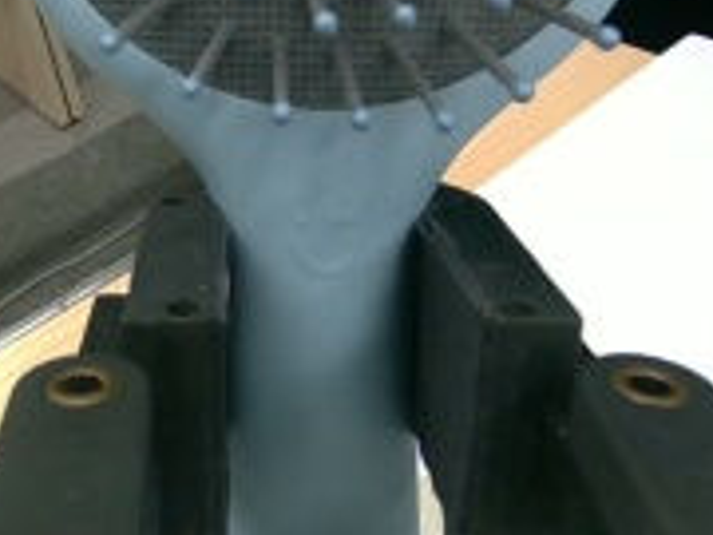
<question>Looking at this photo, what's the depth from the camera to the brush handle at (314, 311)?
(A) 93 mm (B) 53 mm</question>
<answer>A</answer>
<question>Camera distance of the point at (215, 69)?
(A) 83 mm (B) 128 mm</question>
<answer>A</answer>
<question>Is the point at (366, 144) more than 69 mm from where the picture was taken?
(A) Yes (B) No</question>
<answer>A</answer>
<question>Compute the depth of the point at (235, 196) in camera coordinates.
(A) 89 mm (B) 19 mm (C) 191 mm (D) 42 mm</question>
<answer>A</answer>
